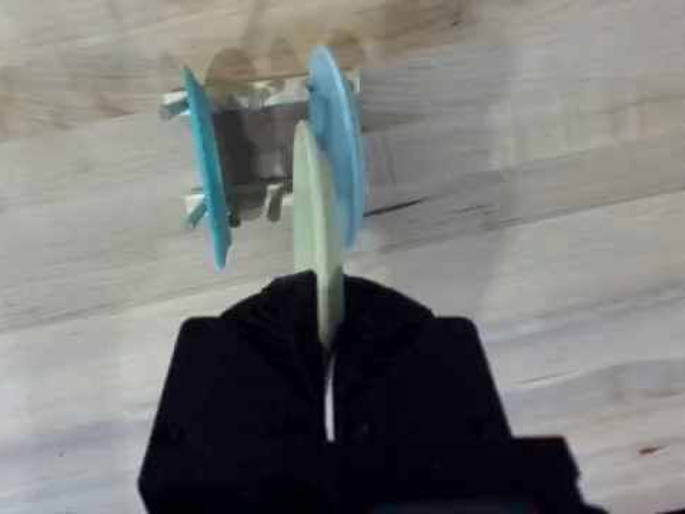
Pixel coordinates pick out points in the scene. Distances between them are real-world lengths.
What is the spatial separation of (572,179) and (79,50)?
0.350m

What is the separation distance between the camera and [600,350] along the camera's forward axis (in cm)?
43.8

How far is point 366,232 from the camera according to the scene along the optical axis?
0.387 m

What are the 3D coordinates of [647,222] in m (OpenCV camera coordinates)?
(0.229, -0.026, 0.402)

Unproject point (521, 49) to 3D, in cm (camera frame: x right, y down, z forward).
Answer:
(11.9, -13.9, 35.1)

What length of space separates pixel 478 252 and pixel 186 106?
0.766ft

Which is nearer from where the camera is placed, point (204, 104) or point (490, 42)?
point (204, 104)

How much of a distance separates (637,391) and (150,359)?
407 mm

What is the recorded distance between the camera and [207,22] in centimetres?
33.0

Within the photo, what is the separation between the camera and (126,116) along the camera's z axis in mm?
345

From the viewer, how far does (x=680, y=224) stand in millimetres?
404

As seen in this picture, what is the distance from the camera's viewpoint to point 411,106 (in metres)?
0.358

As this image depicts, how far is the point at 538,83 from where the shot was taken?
0.360m

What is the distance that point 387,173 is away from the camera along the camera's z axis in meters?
0.373

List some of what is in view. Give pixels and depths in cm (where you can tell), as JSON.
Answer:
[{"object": "cream plate", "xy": [317, 227]}, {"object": "teal plate", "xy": [206, 163], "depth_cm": 24.3}]

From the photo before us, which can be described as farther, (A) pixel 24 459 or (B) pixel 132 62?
(A) pixel 24 459

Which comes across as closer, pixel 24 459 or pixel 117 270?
pixel 117 270

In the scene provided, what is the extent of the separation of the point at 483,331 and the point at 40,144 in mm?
354
